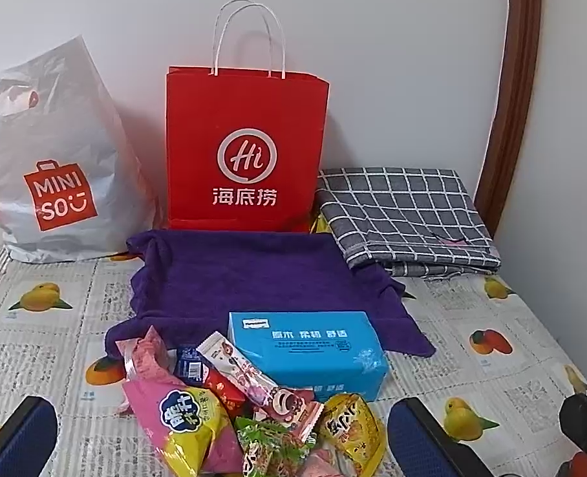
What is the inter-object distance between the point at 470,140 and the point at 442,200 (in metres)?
0.18

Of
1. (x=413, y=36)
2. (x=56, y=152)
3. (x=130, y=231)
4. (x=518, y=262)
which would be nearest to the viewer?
(x=56, y=152)

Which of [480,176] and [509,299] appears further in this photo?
[480,176]

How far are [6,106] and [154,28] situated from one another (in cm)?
27.5

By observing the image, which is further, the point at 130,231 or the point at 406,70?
the point at 406,70

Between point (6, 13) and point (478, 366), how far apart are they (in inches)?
34.77

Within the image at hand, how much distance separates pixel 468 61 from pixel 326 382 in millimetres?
705

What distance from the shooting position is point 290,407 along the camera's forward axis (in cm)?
31.7

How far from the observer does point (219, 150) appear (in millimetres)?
541

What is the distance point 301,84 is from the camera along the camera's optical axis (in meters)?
0.53

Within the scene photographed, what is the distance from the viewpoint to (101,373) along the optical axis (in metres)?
0.36

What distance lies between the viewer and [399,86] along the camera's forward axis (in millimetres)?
706

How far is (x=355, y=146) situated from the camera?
74.0cm

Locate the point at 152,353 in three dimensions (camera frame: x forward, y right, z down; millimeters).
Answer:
(334, -127, 104)

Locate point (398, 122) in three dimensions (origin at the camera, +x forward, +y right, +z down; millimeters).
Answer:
(741, 210, -228)

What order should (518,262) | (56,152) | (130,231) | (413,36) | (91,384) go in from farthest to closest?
1. (518,262)
2. (413,36)
3. (130,231)
4. (56,152)
5. (91,384)

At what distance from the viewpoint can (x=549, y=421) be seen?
0.39 meters

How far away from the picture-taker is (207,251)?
582 millimetres

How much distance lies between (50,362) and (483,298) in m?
0.65

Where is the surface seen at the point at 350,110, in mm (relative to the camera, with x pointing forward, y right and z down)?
(705, 110, -236)

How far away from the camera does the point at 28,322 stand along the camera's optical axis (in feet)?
1.31

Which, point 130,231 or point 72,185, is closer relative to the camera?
point 72,185

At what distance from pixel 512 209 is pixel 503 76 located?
29.4 centimetres
